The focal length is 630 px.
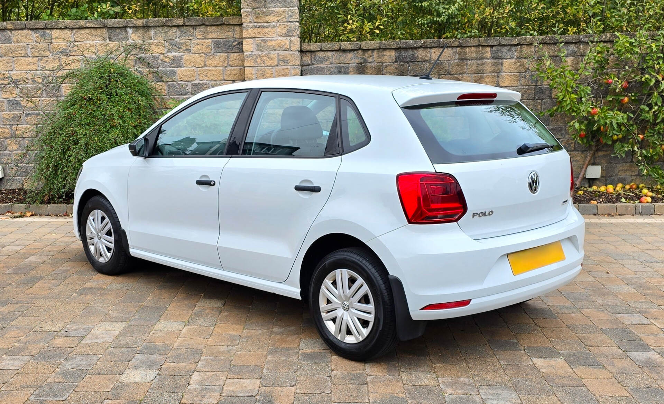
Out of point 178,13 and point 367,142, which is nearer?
point 367,142

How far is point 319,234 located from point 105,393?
147 centimetres

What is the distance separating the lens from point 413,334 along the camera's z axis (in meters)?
3.58

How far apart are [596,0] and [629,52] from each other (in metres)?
1.07

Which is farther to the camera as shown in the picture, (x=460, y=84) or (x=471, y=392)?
(x=460, y=84)

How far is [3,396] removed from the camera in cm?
336

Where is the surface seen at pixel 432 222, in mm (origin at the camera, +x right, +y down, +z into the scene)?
(543, 111, 3410)

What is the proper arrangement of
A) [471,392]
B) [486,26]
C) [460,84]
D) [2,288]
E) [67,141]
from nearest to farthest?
[471,392] → [460,84] → [2,288] → [67,141] → [486,26]

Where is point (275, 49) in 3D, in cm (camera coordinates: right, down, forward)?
(-78, -209, 870)

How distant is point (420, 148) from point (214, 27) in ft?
20.2

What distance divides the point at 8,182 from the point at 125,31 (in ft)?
9.30

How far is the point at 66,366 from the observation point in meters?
3.74

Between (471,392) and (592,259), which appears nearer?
(471,392)

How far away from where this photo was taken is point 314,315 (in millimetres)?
3973

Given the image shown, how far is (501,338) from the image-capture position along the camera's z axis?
4191 mm

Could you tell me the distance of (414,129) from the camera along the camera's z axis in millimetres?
3607

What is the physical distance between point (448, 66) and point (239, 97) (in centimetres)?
494

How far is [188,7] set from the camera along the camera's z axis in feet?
33.6

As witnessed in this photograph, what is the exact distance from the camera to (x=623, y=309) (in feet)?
15.5

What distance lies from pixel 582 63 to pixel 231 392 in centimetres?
710

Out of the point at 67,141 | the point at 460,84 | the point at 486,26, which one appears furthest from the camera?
the point at 486,26

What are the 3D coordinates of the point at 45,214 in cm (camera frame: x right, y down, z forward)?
(-381, 16, 841)

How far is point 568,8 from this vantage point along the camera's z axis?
9695mm
